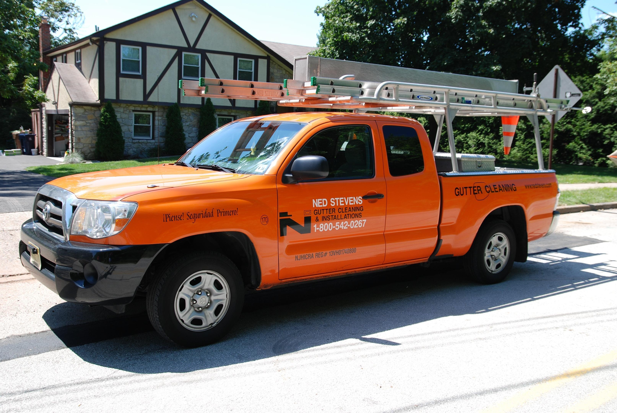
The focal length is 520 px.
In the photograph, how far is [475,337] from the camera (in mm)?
4688

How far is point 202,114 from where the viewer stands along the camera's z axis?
2569 cm

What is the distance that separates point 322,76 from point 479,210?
240cm

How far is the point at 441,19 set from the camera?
20.9 metres

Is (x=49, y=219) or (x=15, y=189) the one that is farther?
(x=15, y=189)

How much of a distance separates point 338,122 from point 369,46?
61.8 ft

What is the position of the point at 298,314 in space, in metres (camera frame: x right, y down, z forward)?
(-0.10, 1.08, 5.20)

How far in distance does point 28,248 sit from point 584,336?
5019mm

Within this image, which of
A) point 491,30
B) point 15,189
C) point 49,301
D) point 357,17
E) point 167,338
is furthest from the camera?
point 357,17

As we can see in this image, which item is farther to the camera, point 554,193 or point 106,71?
point 106,71

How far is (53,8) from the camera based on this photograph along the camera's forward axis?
4603cm

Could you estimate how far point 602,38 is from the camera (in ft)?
72.8

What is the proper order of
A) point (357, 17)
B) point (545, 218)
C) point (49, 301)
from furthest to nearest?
point (357, 17) > point (545, 218) > point (49, 301)

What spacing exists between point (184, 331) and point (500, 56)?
63.8 ft

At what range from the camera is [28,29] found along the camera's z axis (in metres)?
21.6

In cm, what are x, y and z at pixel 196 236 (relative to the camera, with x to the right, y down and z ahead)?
(-94, 25, 436)

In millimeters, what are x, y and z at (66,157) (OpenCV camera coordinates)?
(-10586, -2151, 22719)

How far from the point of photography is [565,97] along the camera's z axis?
456 inches

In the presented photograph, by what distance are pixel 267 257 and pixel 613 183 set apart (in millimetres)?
16363

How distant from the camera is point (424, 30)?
2188 centimetres

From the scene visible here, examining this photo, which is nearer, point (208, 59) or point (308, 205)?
point (308, 205)

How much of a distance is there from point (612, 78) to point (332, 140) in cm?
1753

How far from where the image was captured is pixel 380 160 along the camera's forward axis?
5238mm
